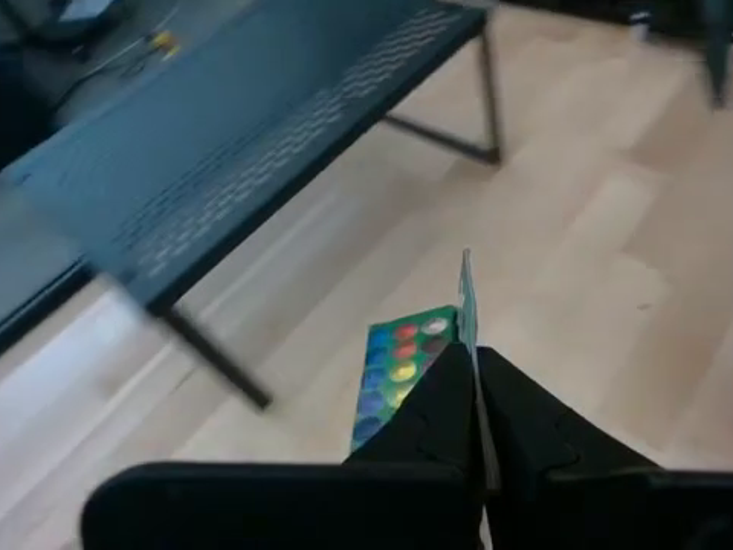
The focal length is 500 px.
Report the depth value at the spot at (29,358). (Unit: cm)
~51.3 centimetres
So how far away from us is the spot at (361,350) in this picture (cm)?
~41.1 centimetres
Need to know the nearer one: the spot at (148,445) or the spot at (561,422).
the spot at (561,422)
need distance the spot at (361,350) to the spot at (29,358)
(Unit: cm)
~33.9 centimetres
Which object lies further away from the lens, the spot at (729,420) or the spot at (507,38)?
the spot at (507,38)
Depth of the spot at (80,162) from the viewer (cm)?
~40.5 centimetres
